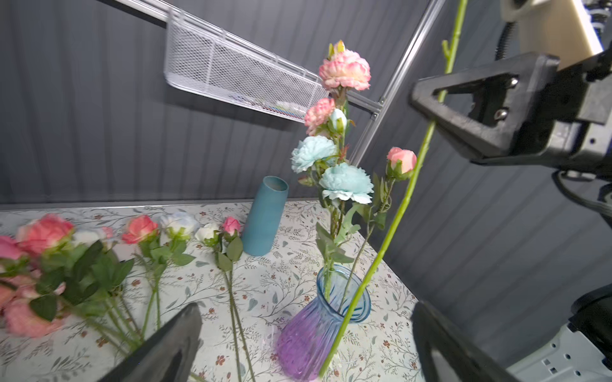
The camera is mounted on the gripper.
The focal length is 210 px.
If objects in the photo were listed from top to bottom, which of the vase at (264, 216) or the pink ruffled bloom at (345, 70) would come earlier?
the pink ruffled bloom
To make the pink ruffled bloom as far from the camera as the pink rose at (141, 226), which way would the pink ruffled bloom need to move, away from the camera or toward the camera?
away from the camera
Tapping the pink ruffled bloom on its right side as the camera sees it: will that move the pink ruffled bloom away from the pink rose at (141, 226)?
no
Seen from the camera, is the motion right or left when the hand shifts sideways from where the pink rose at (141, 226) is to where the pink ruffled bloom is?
right
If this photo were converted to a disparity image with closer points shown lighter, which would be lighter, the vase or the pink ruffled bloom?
the pink ruffled bloom
